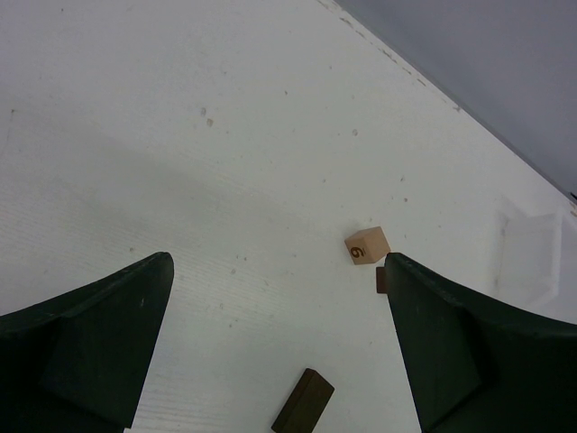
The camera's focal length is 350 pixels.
(1) From the camera's point of view, which way should the gripper move to reach the tan cube at <367, 244>, left or right?
Solution: right
(2) On a round trip from its current spot to the tan cube at <367, 244> and back, does the gripper's return leg head left in the camera view?
Solution: yes
